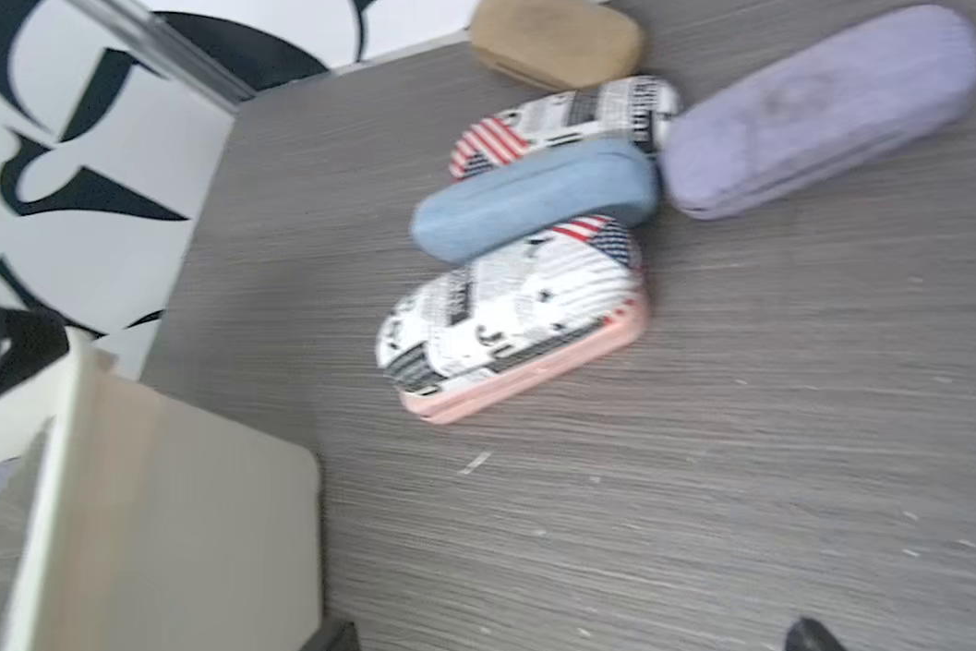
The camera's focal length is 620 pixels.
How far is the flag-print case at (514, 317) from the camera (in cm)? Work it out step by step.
True size: about 15.6 cm
Edges: (386, 375), (640, 262)
Apparent size = sqrt((640 - 386)^2 + (375 - 262)^2) = 278 px
Depth = focal length * true size / apparent size = 620 * 15.6 / 278 = 34.8 cm
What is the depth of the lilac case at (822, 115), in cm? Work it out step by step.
True size: about 6.3 cm
Edges: (797, 53), (845, 169)
Apparent size = sqrt((845 - 797)^2 + (169 - 53)^2) = 126 px
Depth = focal length * true size / apparent size = 620 * 6.3 / 126 = 31.0 cm
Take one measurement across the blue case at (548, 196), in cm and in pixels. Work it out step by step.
True size: about 15.7 cm
Edges: (411, 228), (654, 172)
Apparent size = sqrt((654 - 411)^2 + (228 - 172)^2) = 249 px
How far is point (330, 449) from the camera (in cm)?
45.0
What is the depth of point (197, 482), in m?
0.339
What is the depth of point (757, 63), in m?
0.393
